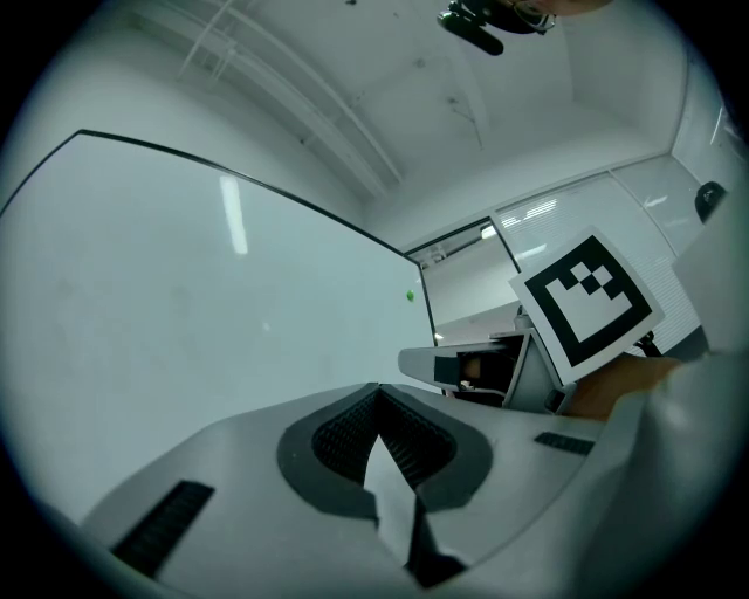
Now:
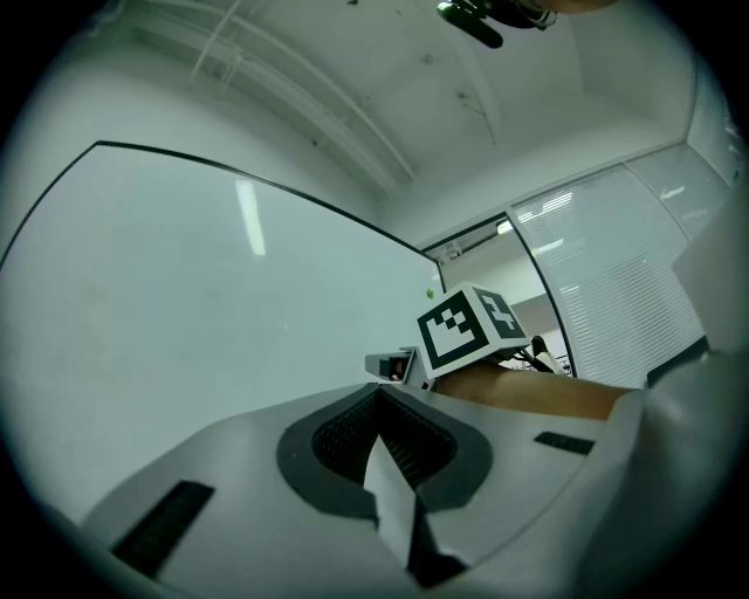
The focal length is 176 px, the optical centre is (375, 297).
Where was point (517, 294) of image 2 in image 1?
[497, 298]
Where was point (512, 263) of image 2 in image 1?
[494, 268]
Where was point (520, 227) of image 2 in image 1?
[503, 232]
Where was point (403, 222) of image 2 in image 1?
[387, 225]
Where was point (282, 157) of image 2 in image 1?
[269, 155]
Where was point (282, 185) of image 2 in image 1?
[267, 184]
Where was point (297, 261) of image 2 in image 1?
[280, 262]
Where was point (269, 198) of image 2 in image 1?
[254, 196]
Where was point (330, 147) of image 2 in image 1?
[318, 147]
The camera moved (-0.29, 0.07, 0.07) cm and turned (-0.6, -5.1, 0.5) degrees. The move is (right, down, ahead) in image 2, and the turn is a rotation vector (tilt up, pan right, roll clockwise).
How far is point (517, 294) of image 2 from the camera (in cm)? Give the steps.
Same point in image 1: (497, 298)
Lens distortion: too large to triangulate
Estimated depth ≈ 222.7 cm
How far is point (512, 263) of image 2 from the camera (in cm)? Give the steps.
Same point in image 1: (494, 268)
Lens distortion: too large to triangulate
Estimated depth ≈ 237.7 cm
